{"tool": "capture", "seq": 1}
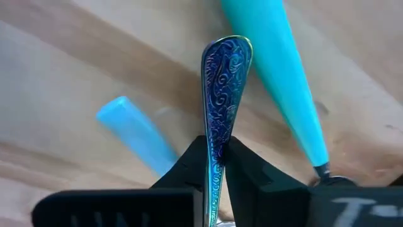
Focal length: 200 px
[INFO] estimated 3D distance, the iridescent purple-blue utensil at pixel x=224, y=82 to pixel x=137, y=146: 5.7 centimetres.
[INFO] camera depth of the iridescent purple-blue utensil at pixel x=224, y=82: 8.1 centimetres.
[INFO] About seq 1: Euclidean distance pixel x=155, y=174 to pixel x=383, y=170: 15.5 centimetres.
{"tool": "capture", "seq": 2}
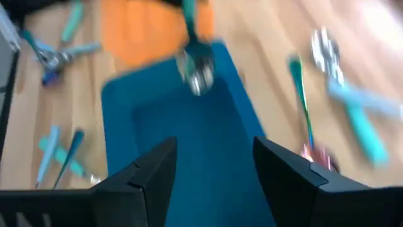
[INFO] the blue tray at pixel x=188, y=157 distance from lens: 29.2 centimetres.
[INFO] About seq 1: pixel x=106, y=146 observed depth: 10.5 centimetres.
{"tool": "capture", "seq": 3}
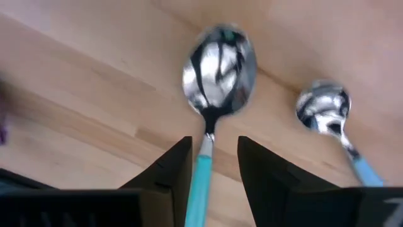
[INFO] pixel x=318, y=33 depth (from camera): 9.9 centimetres.
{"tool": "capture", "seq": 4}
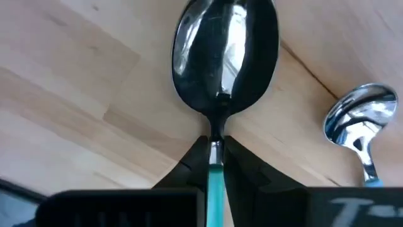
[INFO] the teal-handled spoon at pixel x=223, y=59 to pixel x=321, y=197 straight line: 6.0 centimetres.
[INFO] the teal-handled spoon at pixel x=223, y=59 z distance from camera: 8.2 centimetres.
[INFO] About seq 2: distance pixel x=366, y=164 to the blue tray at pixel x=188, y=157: 22.1 centimetres.
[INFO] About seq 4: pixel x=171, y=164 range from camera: 12.3 centimetres.
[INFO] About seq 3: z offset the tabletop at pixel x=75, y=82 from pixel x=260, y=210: 4.9 centimetres.
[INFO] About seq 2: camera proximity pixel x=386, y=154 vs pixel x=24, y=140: Pixel x=386, y=154.
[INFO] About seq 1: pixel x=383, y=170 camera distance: 14.1 centimetres.
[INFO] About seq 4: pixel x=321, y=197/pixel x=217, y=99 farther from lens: Pixel x=217, y=99.
